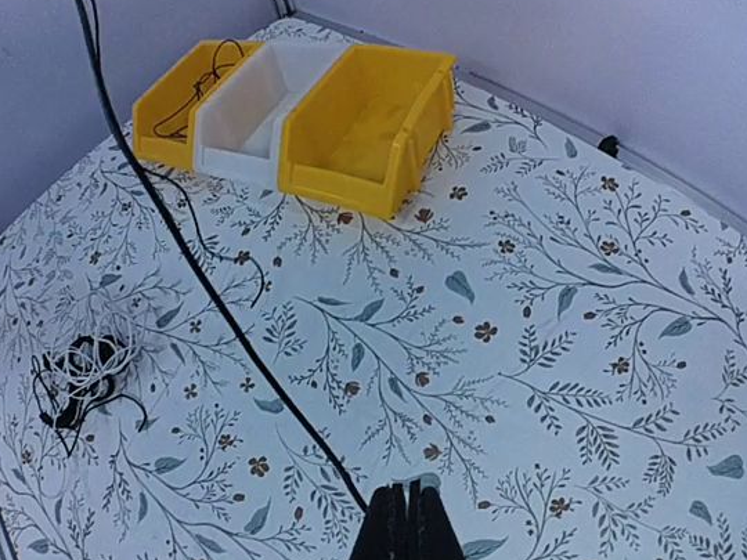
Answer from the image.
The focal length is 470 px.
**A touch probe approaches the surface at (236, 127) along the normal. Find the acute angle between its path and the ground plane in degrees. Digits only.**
2

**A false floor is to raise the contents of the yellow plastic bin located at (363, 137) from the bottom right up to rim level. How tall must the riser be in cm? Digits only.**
7

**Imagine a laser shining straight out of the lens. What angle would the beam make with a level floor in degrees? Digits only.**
57

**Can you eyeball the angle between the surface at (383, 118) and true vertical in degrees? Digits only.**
88

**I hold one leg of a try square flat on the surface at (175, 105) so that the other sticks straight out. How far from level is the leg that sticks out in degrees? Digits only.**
6

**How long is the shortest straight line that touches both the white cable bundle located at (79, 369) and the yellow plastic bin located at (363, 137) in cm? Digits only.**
19

